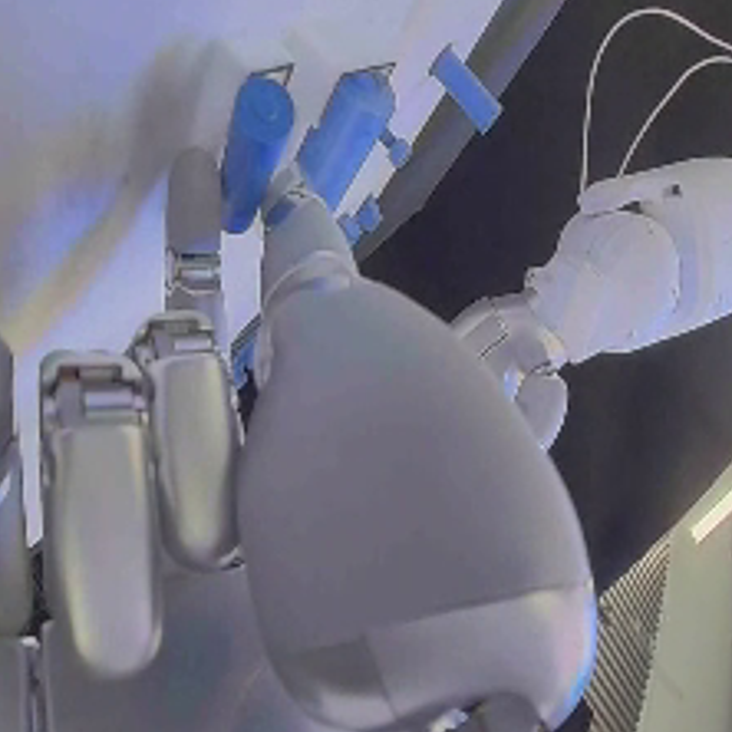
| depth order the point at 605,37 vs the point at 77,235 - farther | point at 605,37 |
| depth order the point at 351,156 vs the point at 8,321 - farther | point at 351,156 |
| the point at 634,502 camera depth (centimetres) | 102.0 |
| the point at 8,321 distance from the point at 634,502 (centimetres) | 123.8 |
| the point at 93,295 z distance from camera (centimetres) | 12.7 |
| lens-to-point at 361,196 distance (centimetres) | 30.3 |
